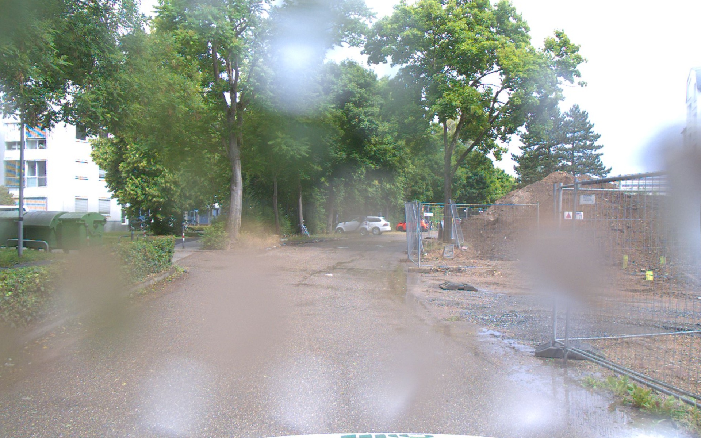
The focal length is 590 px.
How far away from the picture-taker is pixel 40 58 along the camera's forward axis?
6661mm

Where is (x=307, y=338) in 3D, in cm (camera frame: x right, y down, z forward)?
(-67, 161, 810)

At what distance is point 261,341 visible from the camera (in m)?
7.79

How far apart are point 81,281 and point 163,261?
5.27m

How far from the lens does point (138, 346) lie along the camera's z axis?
728 centimetres

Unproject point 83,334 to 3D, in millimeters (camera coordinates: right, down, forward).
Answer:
(-3579, 1496, 7746)

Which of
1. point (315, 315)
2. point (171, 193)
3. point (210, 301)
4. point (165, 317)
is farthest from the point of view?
point (171, 193)

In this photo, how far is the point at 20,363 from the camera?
6.20 meters

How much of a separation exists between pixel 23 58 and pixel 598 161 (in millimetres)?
79666

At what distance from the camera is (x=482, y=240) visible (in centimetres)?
2840

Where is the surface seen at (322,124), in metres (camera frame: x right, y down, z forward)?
(-1.68, -4.31, 29.15)

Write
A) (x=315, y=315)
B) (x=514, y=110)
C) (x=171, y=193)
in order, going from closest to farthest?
(x=315, y=315) < (x=514, y=110) < (x=171, y=193)

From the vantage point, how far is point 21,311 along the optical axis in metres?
6.78

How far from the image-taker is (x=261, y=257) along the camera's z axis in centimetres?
2314

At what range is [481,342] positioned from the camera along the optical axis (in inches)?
316

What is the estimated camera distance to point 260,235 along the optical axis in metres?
29.4

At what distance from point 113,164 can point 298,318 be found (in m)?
32.3

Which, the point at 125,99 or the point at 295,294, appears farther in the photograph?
the point at 295,294

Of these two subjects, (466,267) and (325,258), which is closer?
(466,267)

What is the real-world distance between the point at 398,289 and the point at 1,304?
869 cm

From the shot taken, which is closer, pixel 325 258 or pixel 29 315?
pixel 29 315

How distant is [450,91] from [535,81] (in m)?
3.79

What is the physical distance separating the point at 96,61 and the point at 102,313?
373 cm
